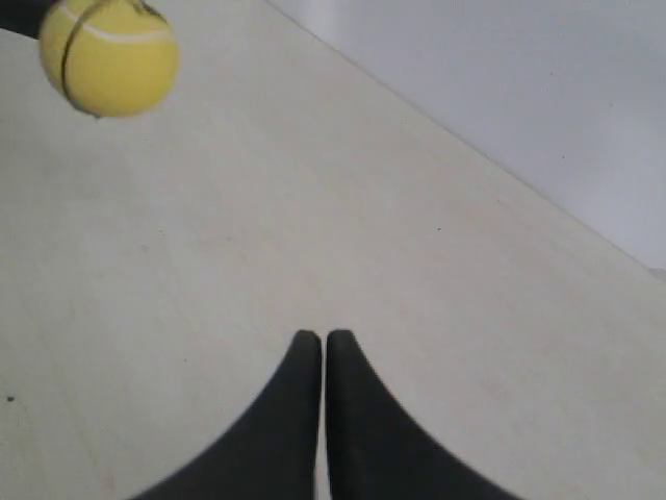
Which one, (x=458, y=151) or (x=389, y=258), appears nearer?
(x=389, y=258)

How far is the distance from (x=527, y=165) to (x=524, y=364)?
24.4 centimetres

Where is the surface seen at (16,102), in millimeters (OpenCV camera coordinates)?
(-332, -132, 546)

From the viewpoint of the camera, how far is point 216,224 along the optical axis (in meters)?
0.43

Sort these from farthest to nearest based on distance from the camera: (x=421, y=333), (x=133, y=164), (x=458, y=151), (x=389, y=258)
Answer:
(x=458, y=151) → (x=133, y=164) → (x=389, y=258) → (x=421, y=333)

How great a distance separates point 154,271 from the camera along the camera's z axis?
377 mm

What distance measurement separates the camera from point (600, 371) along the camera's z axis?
13.82 inches

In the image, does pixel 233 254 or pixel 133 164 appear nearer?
pixel 233 254

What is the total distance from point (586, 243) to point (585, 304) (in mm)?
83

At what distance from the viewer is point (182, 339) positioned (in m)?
0.33

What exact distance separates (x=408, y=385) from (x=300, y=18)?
0.66m

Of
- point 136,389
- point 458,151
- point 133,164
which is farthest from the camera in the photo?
point 458,151

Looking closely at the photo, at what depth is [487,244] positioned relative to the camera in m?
0.45

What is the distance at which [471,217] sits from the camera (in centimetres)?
47.4

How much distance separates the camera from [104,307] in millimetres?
346

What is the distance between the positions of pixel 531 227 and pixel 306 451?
1.458ft

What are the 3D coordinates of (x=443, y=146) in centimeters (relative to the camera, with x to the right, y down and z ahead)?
(12.6, -9.1, 57.5)

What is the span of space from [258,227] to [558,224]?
0.908ft

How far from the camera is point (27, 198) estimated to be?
1.399ft

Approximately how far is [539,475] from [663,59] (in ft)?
1.01

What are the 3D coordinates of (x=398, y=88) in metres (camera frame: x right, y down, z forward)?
(0.086, -0.179, 0.660)

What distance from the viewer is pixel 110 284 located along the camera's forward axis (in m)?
0.36

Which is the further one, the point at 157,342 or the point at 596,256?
the point at 596,256
